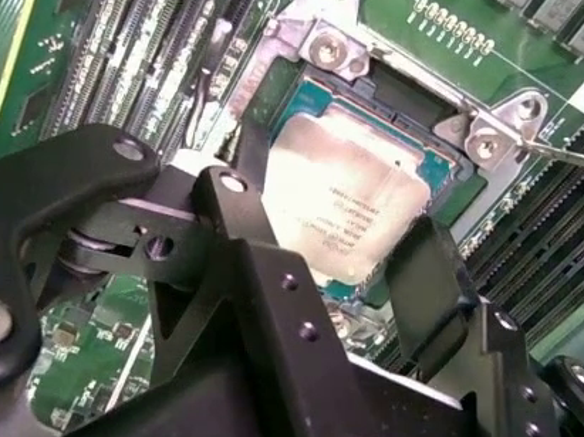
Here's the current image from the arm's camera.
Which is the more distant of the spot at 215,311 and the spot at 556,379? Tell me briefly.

The spot at 556,379 lies farther out.

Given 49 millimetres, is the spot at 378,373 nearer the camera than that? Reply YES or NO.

NO

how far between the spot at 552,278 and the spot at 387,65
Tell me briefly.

Looks like 82 millimetres.

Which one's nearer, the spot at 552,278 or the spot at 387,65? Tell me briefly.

That would be the spot at 387,65.

